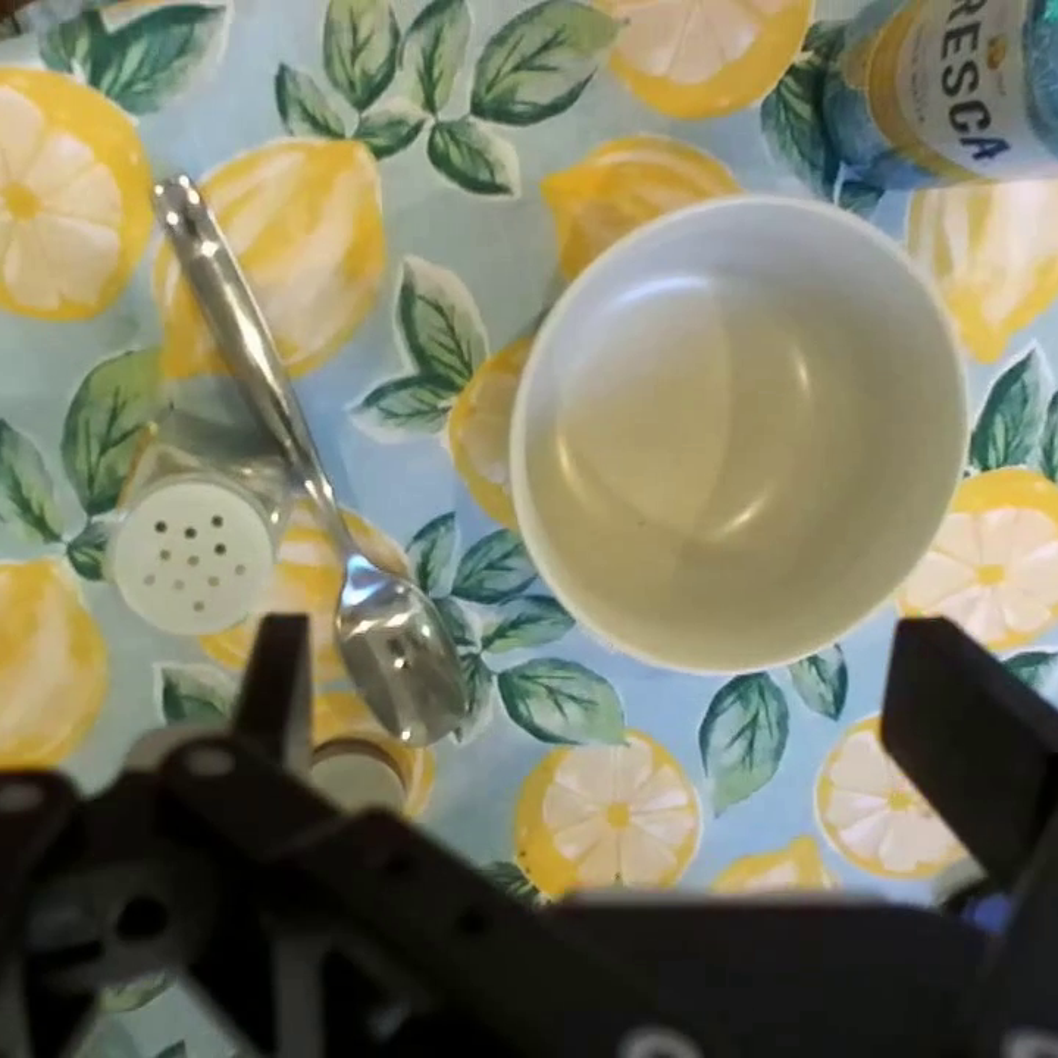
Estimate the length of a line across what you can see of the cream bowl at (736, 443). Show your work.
Physical size ≈ 14.3 cm
Edge pixels: (554, 592), (920, 273)
Size in the image = √((920 − 554)² + (592 − 273)²) = 486 px
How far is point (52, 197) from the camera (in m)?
0.338
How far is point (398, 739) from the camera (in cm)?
37.4
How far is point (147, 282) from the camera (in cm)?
34.7
